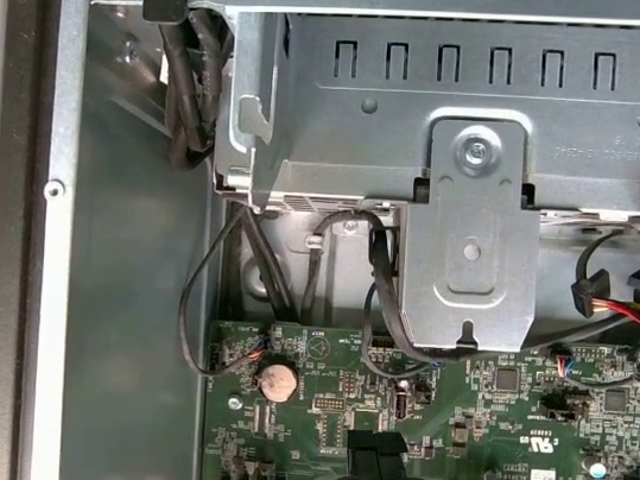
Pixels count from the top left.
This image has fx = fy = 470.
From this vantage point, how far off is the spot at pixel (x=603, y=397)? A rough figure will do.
25 cm.
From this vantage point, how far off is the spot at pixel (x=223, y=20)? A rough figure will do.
14 cm.
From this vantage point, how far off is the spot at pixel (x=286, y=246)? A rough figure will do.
27 cm.
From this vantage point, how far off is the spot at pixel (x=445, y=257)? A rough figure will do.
17 cm.
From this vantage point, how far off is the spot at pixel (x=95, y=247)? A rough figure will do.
14 cm.
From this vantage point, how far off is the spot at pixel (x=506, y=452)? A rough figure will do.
25 cm.
